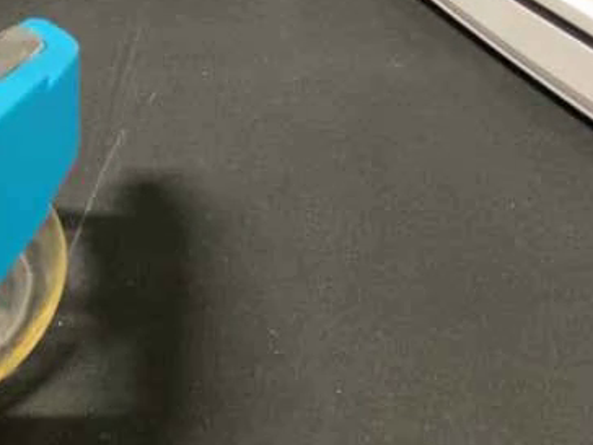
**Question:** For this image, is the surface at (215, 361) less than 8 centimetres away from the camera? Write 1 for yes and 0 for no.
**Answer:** 0

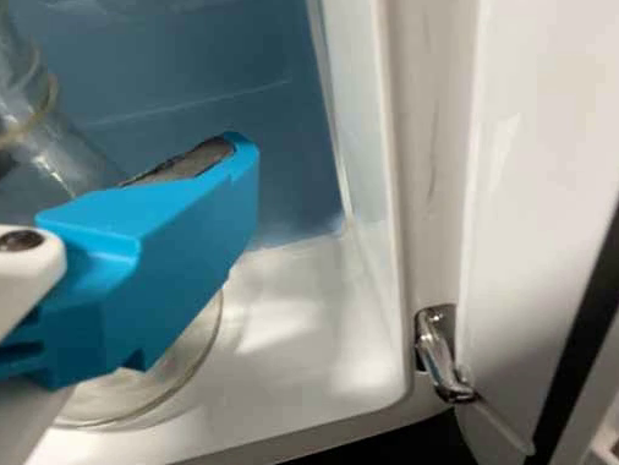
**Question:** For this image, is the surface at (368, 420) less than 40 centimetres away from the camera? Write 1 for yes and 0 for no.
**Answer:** 1

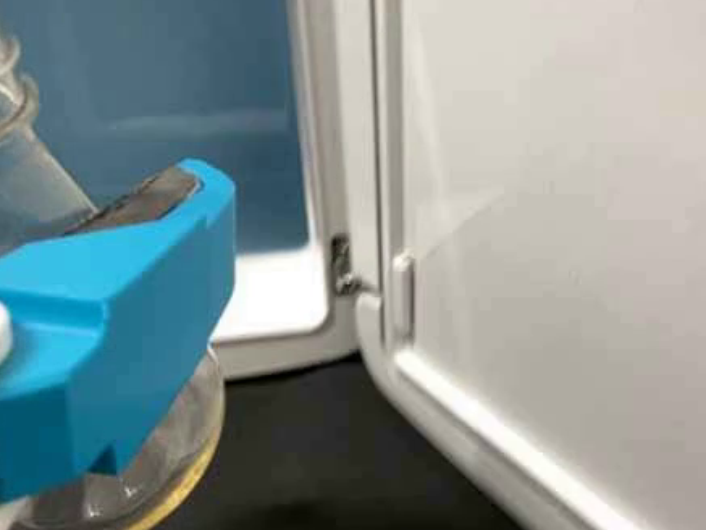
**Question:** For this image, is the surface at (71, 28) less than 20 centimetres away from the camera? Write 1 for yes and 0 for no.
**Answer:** 0

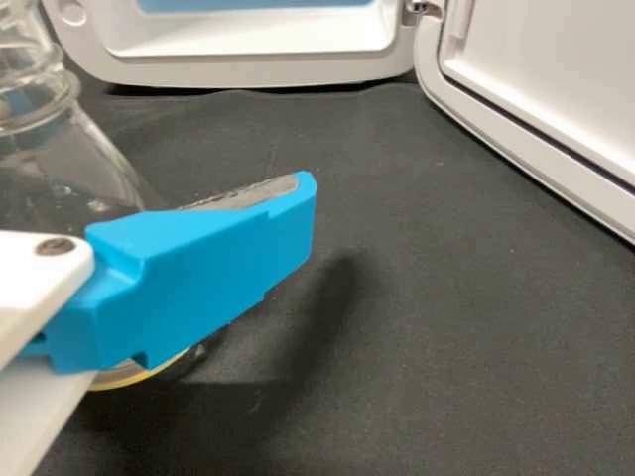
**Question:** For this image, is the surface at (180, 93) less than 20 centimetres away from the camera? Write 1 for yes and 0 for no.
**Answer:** 0

